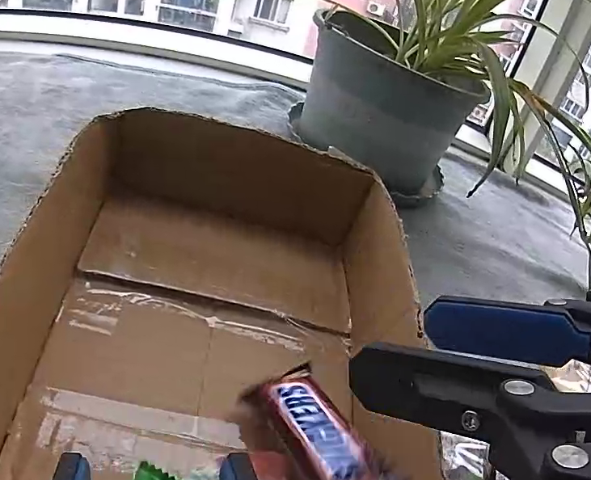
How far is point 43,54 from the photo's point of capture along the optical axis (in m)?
0.44

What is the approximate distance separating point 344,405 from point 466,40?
29.1 cm

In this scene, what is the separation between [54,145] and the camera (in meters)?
0.32

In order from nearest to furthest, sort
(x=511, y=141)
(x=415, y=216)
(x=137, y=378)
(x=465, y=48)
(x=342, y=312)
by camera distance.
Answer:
(x=137, y=378) → (x=342, y=312) → (x=465, y=48) → (x=415, y=216) → (x=511, y=141)

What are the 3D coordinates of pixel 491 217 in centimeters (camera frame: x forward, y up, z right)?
(47.0, 2.9, 19.7)

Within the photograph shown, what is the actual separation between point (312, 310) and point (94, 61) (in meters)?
0.35

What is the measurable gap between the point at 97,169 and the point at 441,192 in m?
0.32

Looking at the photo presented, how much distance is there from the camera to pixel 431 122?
0.36m

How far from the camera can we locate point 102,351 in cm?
20.8

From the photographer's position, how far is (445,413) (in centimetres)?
10.7

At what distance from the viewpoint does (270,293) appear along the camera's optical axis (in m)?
0.27

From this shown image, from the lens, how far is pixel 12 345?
163 mm

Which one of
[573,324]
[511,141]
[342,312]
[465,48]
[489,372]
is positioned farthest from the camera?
[511,141]

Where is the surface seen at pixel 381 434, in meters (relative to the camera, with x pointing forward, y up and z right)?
(0.201, -0.080, 0.040)

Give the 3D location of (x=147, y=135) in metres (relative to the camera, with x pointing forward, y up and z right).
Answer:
(0.276, 0.063, -0.082)

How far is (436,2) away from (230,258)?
264mm

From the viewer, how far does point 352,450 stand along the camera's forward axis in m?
0.18

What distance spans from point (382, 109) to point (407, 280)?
0.17 metres

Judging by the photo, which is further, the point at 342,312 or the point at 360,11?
the point at 360,11

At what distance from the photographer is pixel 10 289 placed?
0.16m

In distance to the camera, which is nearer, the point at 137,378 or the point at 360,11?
the point at 137,378

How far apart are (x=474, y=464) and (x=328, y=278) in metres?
0.14

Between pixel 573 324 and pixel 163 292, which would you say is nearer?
pixel 573 324
